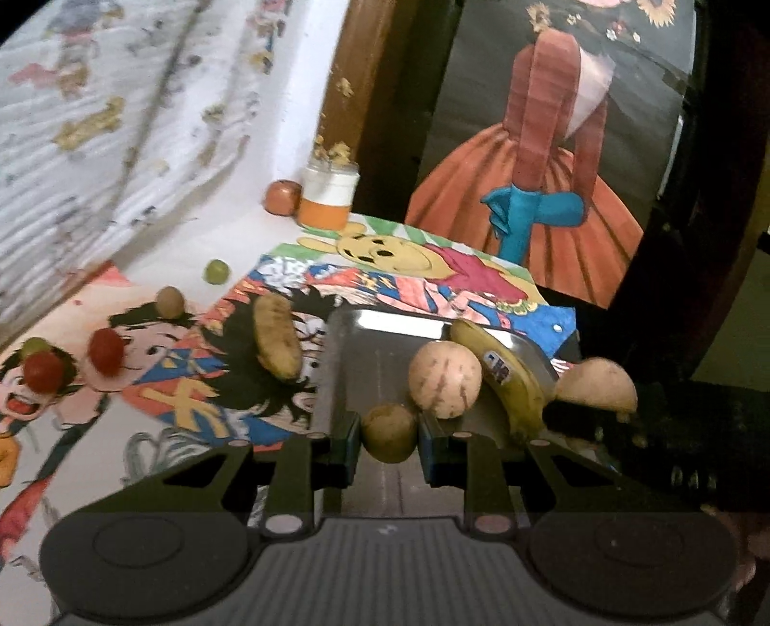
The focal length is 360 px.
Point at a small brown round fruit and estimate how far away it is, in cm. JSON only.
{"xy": [389, 432], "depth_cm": 13.0}
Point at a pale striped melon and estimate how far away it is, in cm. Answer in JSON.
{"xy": [444, 378], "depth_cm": 22.9}
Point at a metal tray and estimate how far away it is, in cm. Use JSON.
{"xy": [376, 332], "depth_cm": 32.5}
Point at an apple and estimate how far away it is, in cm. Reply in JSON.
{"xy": [283, 197], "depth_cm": 53.4}
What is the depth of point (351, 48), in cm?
46.2
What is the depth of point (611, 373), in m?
0.175
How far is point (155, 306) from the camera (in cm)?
27.4
